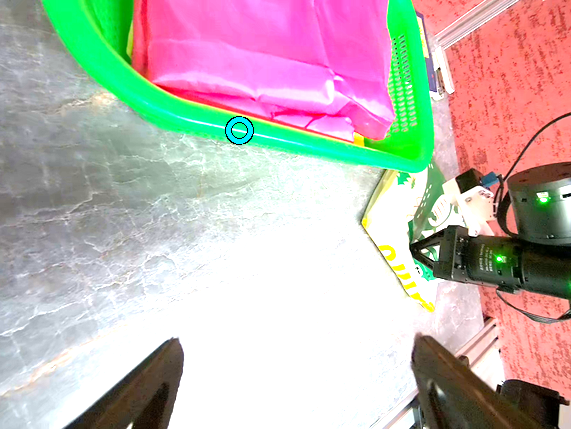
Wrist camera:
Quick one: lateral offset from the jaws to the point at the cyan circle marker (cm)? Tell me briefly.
Estimate: 3.7 cm to the left.
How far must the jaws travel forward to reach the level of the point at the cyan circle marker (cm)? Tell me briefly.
The point at the cyan circle marker: 9.8 cm.
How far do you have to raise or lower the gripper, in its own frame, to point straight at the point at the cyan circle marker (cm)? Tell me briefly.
6.3 cm up.
